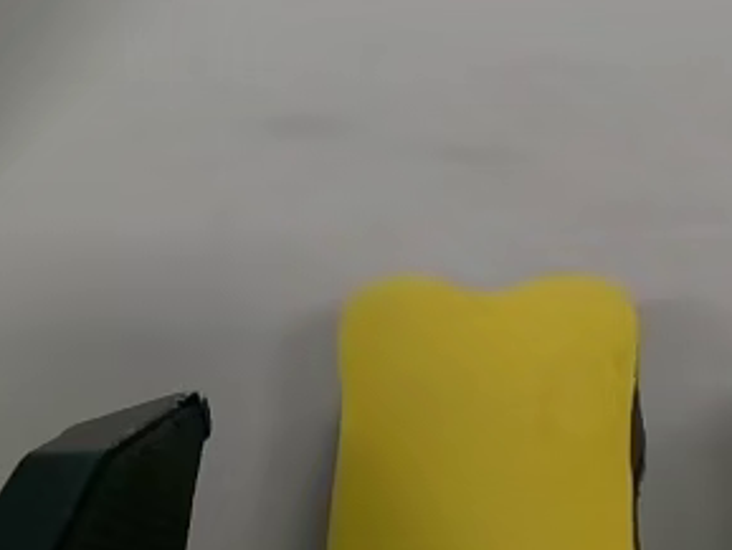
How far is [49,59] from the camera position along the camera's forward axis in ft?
0.52

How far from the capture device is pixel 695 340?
121 millimetres

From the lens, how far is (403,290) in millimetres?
115

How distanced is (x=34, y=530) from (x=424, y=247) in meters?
0.07

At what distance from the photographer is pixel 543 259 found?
12.9 cm

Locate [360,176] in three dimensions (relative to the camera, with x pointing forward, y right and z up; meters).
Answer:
(0.140, 0.000, 0.014)

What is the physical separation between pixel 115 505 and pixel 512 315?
5.1cm

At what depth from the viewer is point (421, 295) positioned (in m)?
0.11

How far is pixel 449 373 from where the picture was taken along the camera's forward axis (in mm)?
107

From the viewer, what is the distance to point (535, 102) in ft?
0.48

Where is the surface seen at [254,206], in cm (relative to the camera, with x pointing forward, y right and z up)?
(13.9, -1.5, 0.9)

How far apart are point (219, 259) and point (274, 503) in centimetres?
3.5

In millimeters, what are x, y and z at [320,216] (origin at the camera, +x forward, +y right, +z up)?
(137, -6, 8)

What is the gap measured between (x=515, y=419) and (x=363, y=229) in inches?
1.67

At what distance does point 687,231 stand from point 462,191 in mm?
31

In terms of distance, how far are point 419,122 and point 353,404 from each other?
5.3 centimetres

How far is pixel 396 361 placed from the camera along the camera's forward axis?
109 mm

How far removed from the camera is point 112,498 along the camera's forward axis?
3.02 inches
